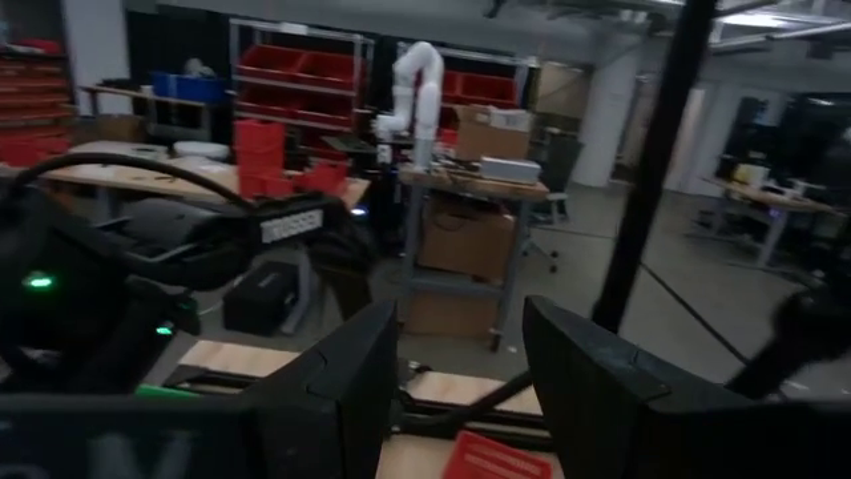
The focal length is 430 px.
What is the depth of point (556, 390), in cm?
8.7
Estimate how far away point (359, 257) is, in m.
0.52
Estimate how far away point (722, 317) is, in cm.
355.7
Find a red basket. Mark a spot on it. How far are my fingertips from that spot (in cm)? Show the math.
Where the fingertips would meet: pixel (468, 318), depth ~ 11.0 cm
Red basket: pixel (270, 61), depth ~ 437.6 cm
Forward = object depth - fingertip depth = 437.6 - 11.0 = 426.6 cm
Right of the fingertips ~ -162.1 cm
Down from the fingertips ~ -187.4 cm
Straight-line distance = sqrt(forward**2 + right**2 + down**2) = sqrt(426.6**2 + (-162.1)**2 + (-187.4)**2) = 493.3 cm
